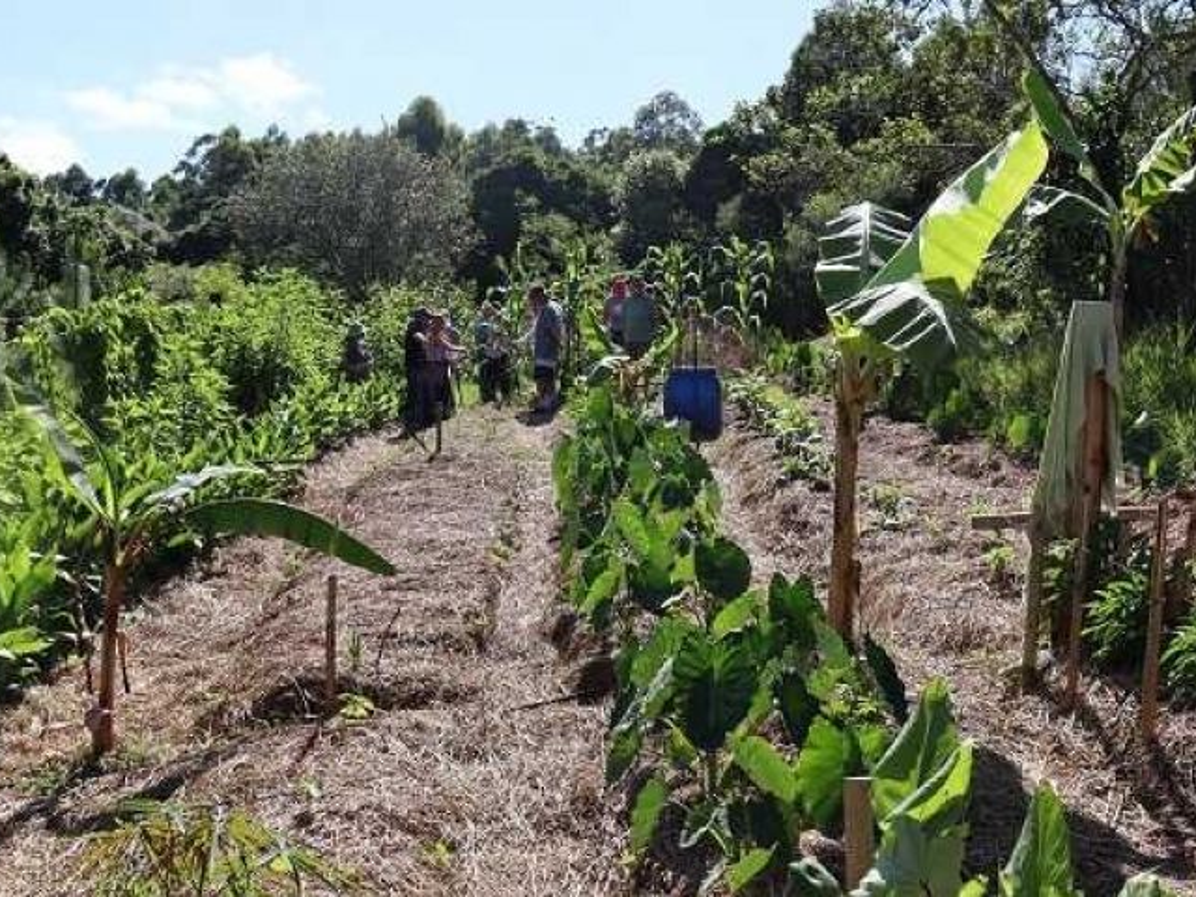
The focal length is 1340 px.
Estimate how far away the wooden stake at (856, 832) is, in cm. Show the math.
Endpoints: (855, 776), (854, 888)
True size ≈ 21.2 cm
Size in pixels = √((855 − 854)² + (888 − 776)²) = 112 px
Depth = focal length × true size ÷ size in pixels = 1340 × 21.2 ÷ 112 = 253.6 cm
